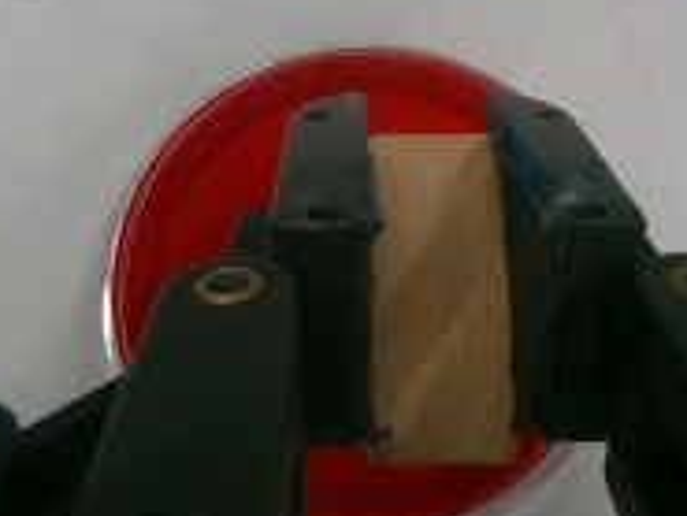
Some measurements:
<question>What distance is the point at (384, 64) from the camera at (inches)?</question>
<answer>Roughly 5.2 in.</answer>
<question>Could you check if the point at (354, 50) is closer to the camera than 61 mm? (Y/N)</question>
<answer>N</answer>
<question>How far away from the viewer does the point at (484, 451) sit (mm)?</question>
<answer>I'd estimate 91 mm.</answer>
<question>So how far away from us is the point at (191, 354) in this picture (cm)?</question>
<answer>Close to 6.9 cm.</answer>
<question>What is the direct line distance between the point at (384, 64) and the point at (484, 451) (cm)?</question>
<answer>~6.7 cm</answer>
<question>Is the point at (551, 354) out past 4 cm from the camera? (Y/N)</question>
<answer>Y</answer>
